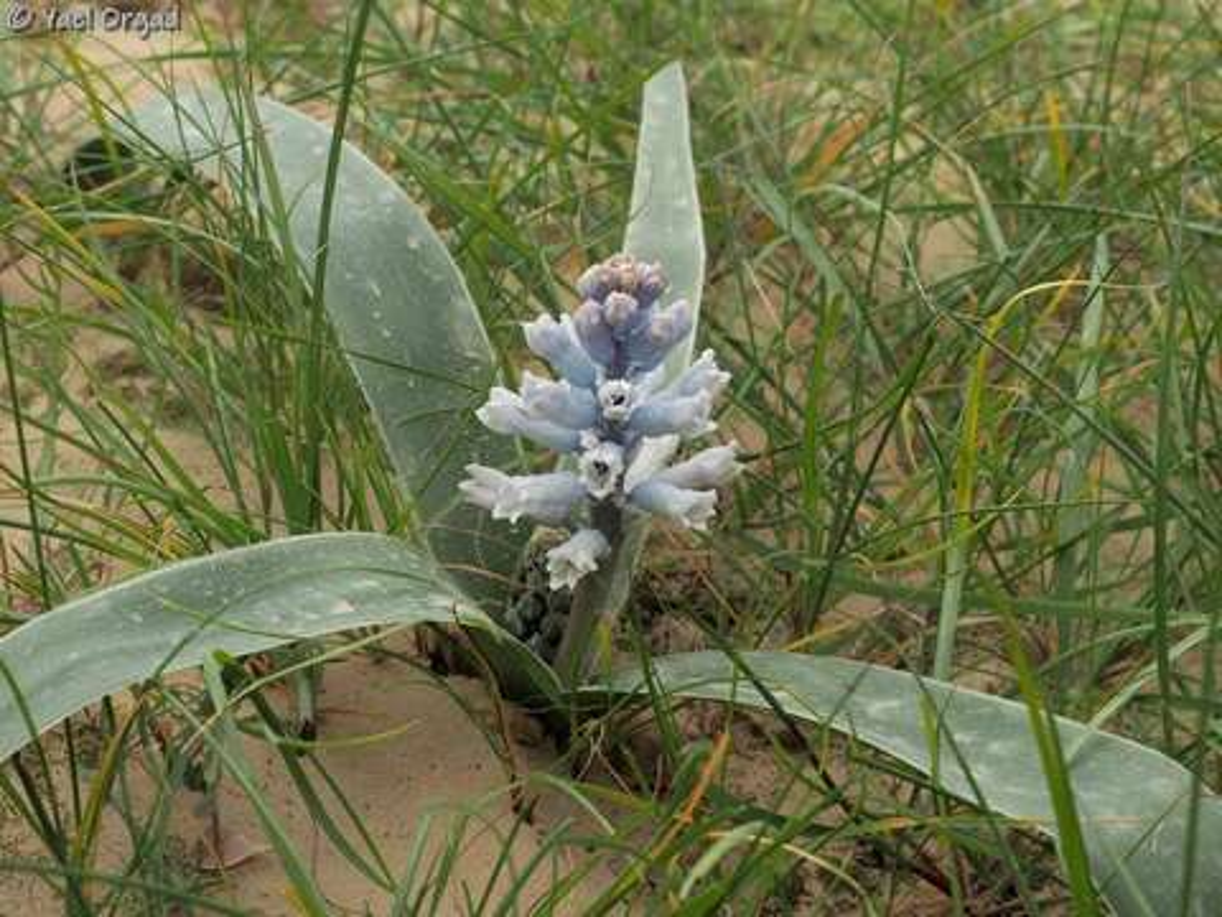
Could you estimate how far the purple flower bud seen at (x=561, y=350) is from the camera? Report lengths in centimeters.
61.5 cm
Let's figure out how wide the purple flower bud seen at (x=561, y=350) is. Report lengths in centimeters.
0.7 cm
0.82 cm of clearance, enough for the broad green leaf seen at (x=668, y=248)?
no
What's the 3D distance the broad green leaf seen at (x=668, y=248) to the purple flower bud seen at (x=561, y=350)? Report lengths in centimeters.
8.8 cm
